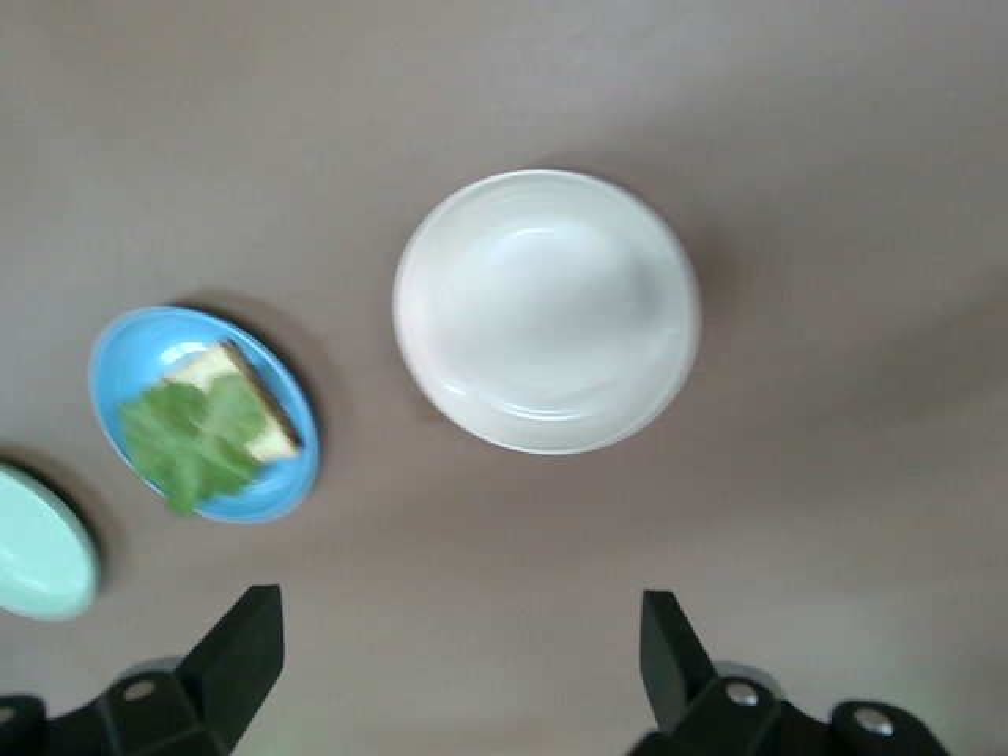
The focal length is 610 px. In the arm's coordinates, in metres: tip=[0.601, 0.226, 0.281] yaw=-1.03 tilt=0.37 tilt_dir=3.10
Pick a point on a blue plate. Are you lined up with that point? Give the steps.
Blue plate: at (151, 339)
Where the gripper would land: (572, 301)
Gap right in the picture: about -0.334 m
Gap up in the picture: about -0.043 m
Picture right, in the arm's axes = (cos(yaw), sin(yaw)) = (cos(-1.03), sin(-1.03)) = (0.515, -0.857)
Picture up, in the arm's axes = (-sin(yaw), cos(yaw)) = (0.857, 0.515)
Move = gap right * picture right + gap up * picture up = -0.334 * (0.515, -0.857) + (-0.043) * (0.857, 0.515) = (-0.209, 0.264) m
New position = tip + move = (0.601, 0.226) + (-0.209, 0.264) = (0.392, 0.490) m
Distance to move = sqrt((-0.209)^2 + 0.264^2) = 0.337 m
Lined up (within 0.02 m)? 0.337 >= 0.02, so no
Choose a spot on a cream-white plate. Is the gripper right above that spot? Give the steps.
Cream-white plate: at (547, 300)
Where the gripper would land: (572, 301)
Gap right in the picture: about -0.017 m
Gap up in the picture: about 0.001 m
Picture right, in the arm's axes = (cos(yaw), sin(yaw)) = (cos(-1.03), sin(-1.03)) = (0.515, -0.857)
Picture up, in the arm's axes = (-sin(yaw), cos(yaw)) = (0.857, 0.515)
Move = gap right * picture right + gap up * picture up = -0.017 * (0.515, -0.857) + 0.001 * (0.857, 0.515) = (-0.008, 0.015) m
New position = tip + move = (0.601, 0.226) + (-0.008, 0.015) = (0.593, 0.241) m
Distance to move = sqrt((-0.008)^2 + 0.015^2) = 0.017 m
Lined up (within 0.02 m)? 0.017 < 0.02, so yes
